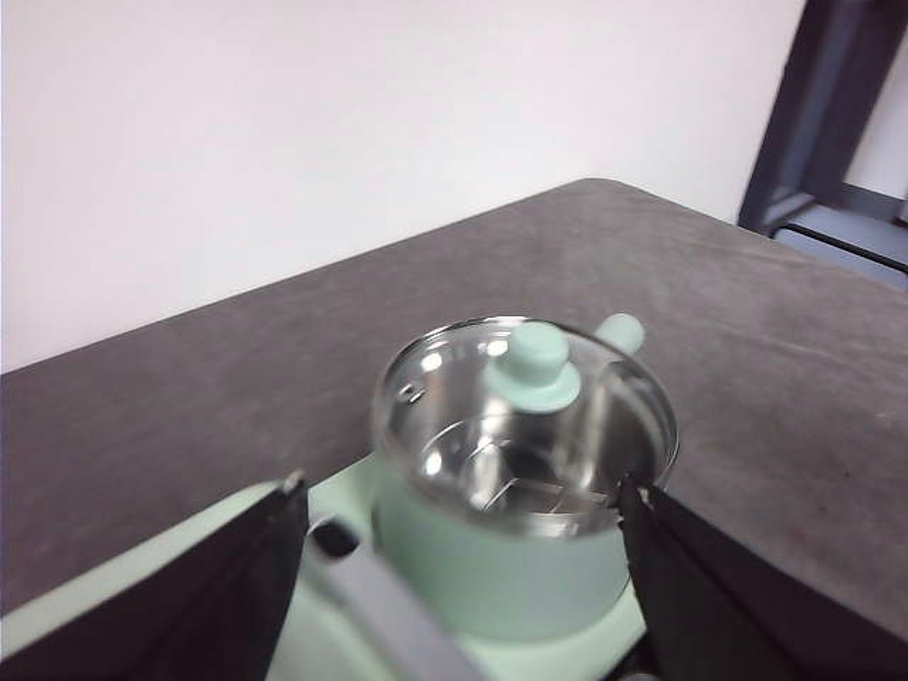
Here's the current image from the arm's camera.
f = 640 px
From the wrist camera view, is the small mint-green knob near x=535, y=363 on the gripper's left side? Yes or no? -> No
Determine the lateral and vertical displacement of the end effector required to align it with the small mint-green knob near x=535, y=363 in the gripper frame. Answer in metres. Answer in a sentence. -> The alignment correction needed for the small mint-green knob near x=535, y=363 in the gripper frame is 0.033 m right and 0.049 m down.
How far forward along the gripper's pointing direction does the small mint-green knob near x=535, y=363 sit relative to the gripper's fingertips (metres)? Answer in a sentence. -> Moving straight along its axis, the tool tip reaches the level of the small mint-green knob near x=535, y=363 after 0.183 m.
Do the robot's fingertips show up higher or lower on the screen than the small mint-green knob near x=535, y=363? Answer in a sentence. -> In the picture, the robot's fingertips appear lower than the small mint-green knob near x=535, y=363.
